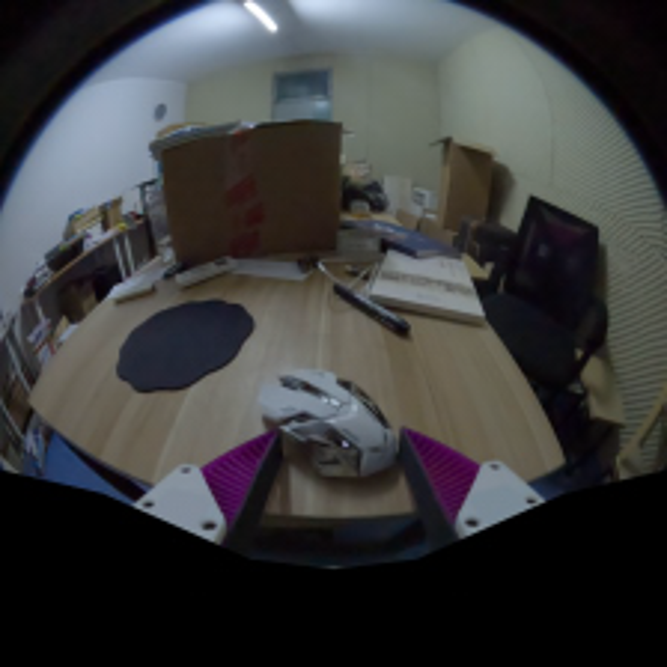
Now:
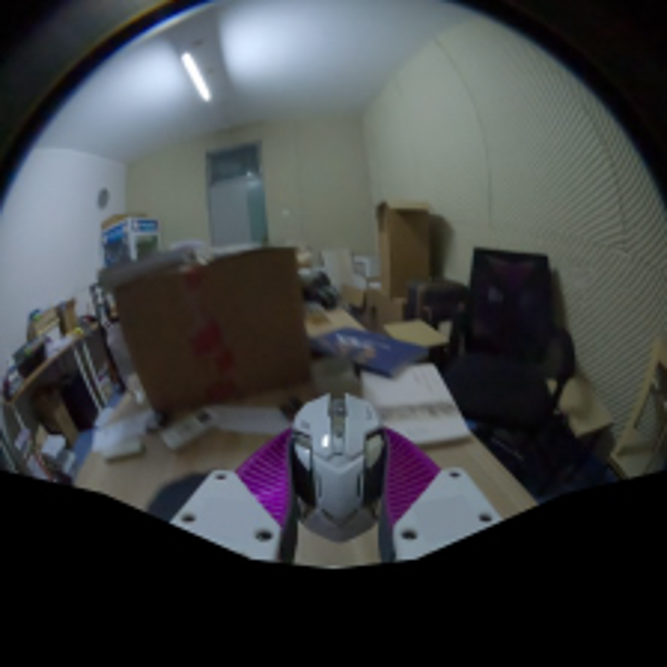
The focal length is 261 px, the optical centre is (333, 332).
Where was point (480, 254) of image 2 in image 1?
[535, 203]
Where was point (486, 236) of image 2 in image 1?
[545, 193]
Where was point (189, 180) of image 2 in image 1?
[253, 96]
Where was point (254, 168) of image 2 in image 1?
[323, 91]
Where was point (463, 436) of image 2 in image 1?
[476, 316]
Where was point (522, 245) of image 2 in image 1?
[576, 212]
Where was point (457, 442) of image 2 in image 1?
[468, 321]
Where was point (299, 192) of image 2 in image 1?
[367, 118]
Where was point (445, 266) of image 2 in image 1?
[501, 213]
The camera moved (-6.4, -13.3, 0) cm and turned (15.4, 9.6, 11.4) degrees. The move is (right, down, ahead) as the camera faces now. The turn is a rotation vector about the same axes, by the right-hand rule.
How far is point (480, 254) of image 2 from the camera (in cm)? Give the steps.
In image 1: (535, 203)
Lens distortion: too large to triangulate
Depth ≈ 118.3 cm
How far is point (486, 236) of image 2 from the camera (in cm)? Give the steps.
In image 1: (545, 193)
Lens distortion: too large to triangulate
Depth ≈ 147.8 cm
